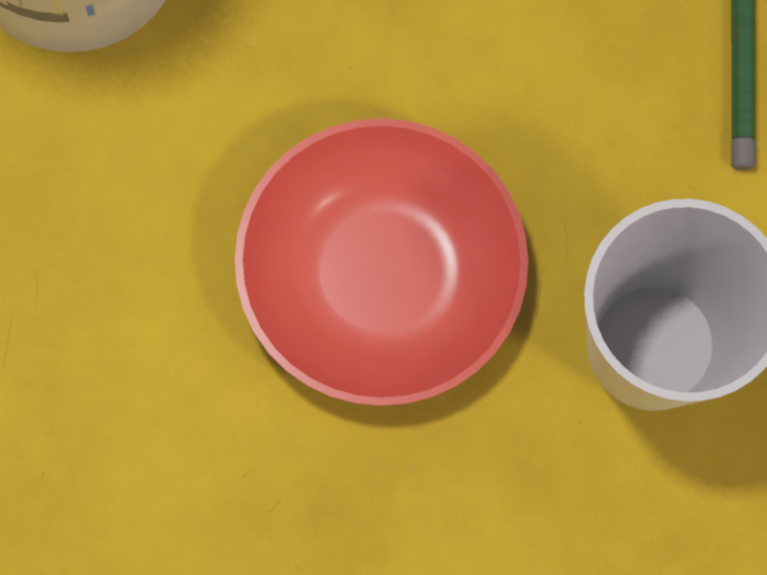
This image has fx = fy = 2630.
depth of the cup at 677,305
Reply in plain English. In this image, the depth of the cup at 677,305 is roughly 1025 mm.
what depth is the bowl at 381,262 at
Reply in plain English. The camera sees the bowl at 381,262 at a depth of 1025 mm.
Estimate how far from the lens the surface at 728,504 is. Reply in plain English. Measured from the camera, the surface at 728,504 is 1014 mm away.
Find the distance between the cup at 677,305 and the bowl at 381,262. Reply in plain English. The real-world distance between the cup at 677,305 and the bowl at 381,262 is approximately 117 mm.
does the camera sit more than 2200 mm from the surface at 738,526 no
Estimate the real-world distance between the surface at 583,55 and the surface at 380,425. Reply in plain English. Taking depth into account, the surface at 583,55 and the surface at 380,425 are 170 mm apart.
Looking at this photo, what's the depth of the surface at 734,404? Reply in plain English. The distance between the lens and the surface at 734,404 is 1022 mm.
